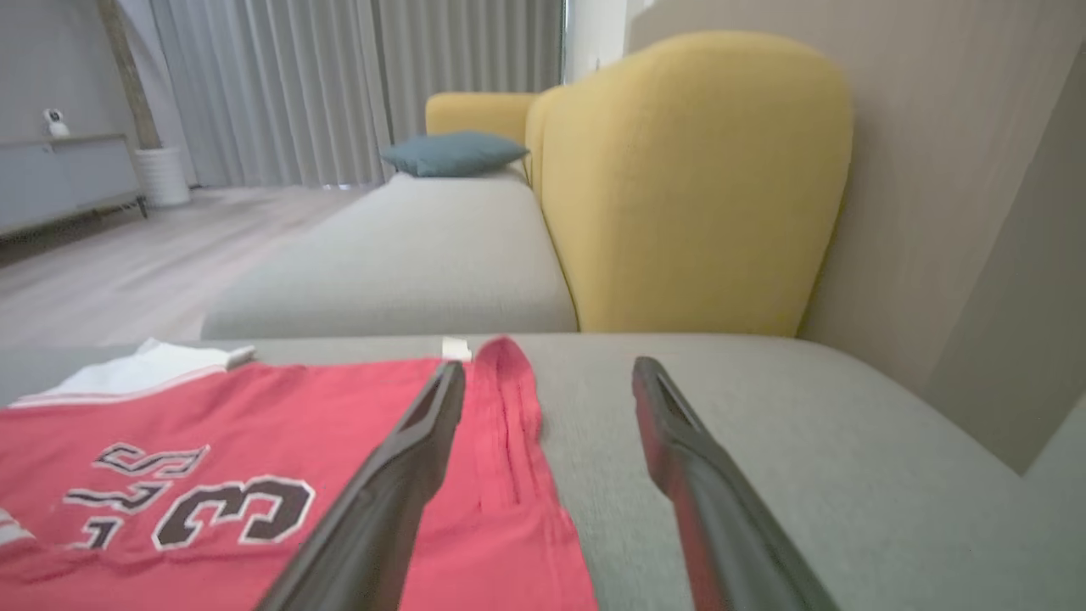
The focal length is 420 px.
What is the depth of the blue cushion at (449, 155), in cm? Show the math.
Real size ≈ 55.5 cm
Edge pixels: (388, 162), (523, 147)
Apparent size = √((523 − 388)² + (162 − 147)²) = 136 px
Depth = focal length × real size / apparent size = 420 × 55.5 / 136 = 171.4 cm
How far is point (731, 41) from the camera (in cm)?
45.9
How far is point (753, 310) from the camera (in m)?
0.567
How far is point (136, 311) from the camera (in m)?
1.336
